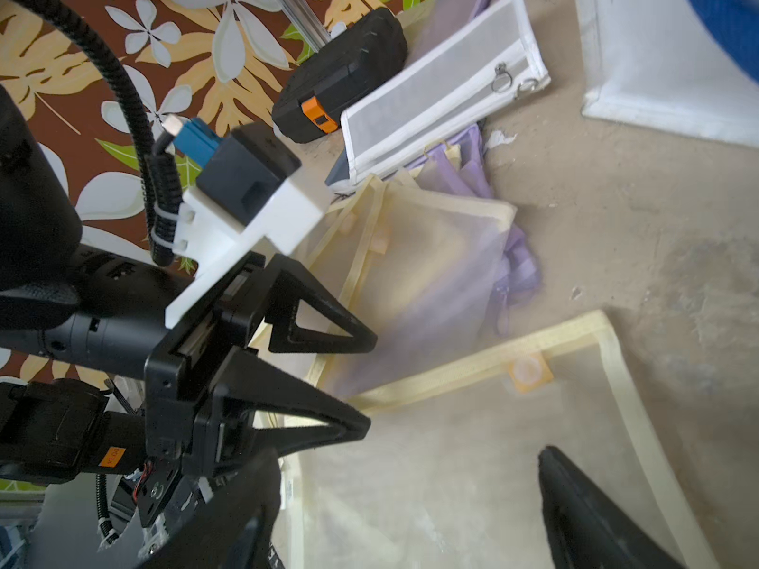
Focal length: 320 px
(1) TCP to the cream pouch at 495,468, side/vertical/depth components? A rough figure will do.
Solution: Go 5 centimetres right, 8 centimetres down and 6 centimetres forward.
